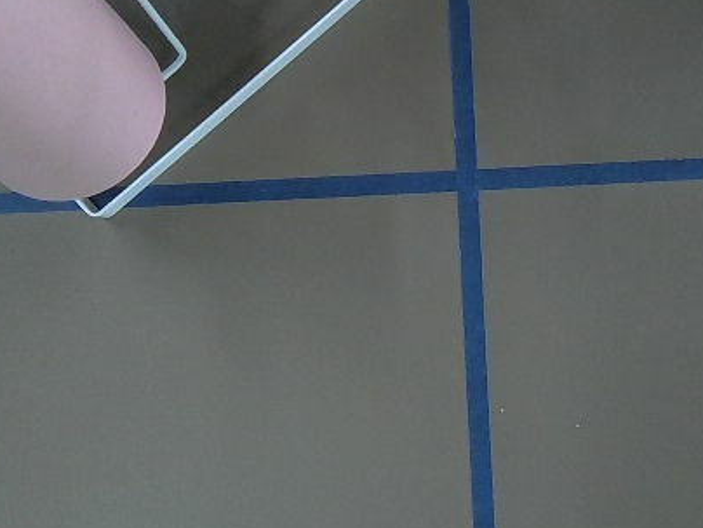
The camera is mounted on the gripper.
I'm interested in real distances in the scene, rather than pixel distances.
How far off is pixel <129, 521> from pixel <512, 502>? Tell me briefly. Straight line: 6.9 in.
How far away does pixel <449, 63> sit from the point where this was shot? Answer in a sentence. Pixel <449, 63> sits about 14.5 in away.
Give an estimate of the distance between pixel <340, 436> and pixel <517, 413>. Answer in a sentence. They're about 3.2 in apart.
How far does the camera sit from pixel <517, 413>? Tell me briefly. Roughly 14.5 in from the viewpoint.
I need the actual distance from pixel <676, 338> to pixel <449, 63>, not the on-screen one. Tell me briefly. Roughly 6.4 in in a straight line.
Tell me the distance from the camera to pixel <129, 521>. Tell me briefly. Somewhere near 15.1 in.
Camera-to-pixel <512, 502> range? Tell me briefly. Somewhere near 14.6 in.
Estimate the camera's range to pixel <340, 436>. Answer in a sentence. The camera is 14.8 in from pixel <340, 436>.
